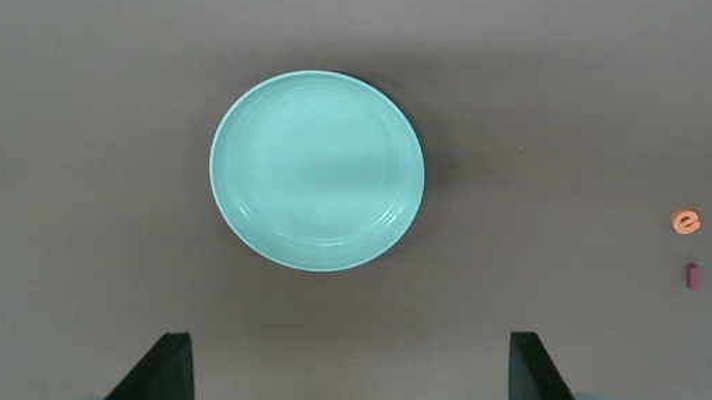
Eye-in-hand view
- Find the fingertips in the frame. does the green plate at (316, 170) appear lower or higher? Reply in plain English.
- In the frame, the green plate at (316, 170) appears higher than the fingertips.
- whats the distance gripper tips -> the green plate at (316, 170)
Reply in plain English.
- The gap is 35.4 cm.
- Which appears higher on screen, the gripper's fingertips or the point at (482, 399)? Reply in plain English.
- In the frame, the gripper's fingertips appear higher than the point at (482, 399).
